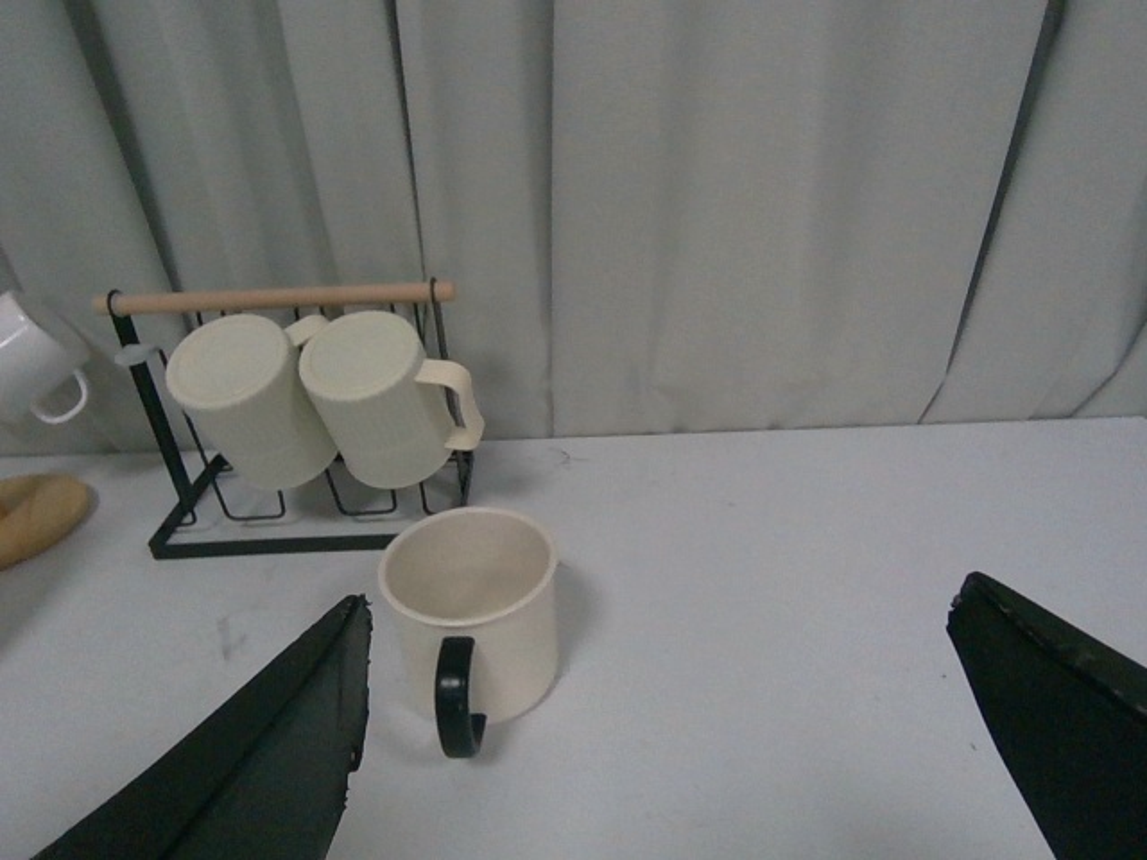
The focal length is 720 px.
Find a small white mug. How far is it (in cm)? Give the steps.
Pixel: (42, 350)
Edge pixels: (44, 309), (44, 421)
Size in the image = 421 - 309 = 112 px
Physical size ≈ 8.4 cm
Distance = focal length · physical size / size in the image = 720 · 8.4 / 112 = 54.0 cm
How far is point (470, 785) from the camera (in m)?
0.357
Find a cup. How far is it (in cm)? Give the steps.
Pixel: (468, 574)
Edge pixels: (451, 512), (510, 716)
Size in the image = √((510 - 451)² + (716 - 512)²) = 212 px
Physical size ≈ 11.7 cm
Distance = focal length · physical size / size in the image = 720 · 11.7 / 212 = 39.7 cm
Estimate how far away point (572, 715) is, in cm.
39.0
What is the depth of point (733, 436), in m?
0.644
